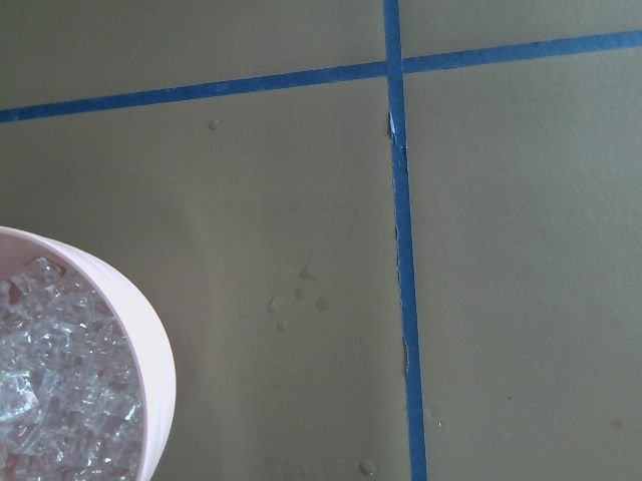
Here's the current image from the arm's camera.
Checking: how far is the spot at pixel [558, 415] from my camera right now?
0.296 m

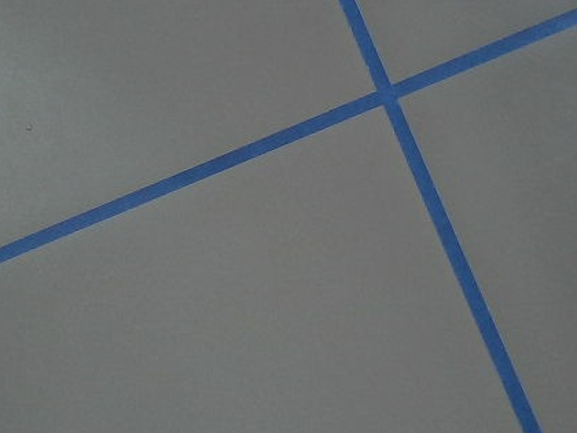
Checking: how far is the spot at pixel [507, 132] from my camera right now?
0.395 m

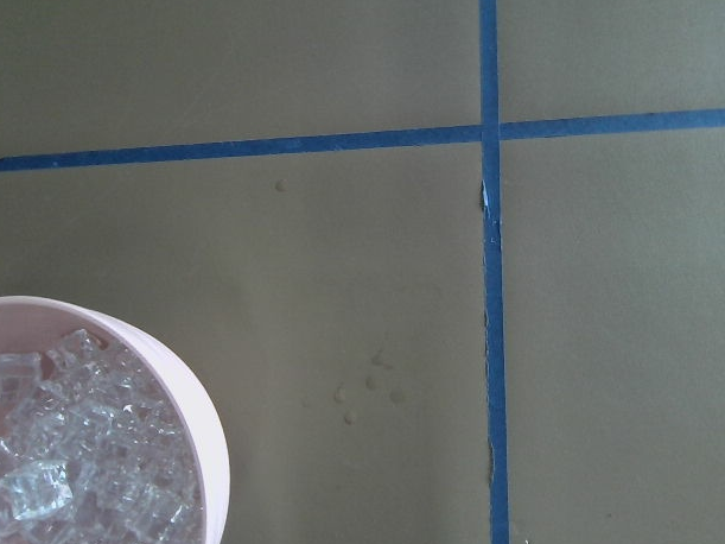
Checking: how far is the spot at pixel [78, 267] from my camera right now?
0.370 m

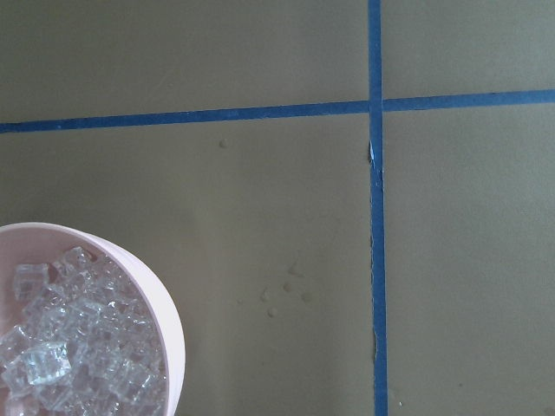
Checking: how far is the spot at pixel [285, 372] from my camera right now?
0.334 m

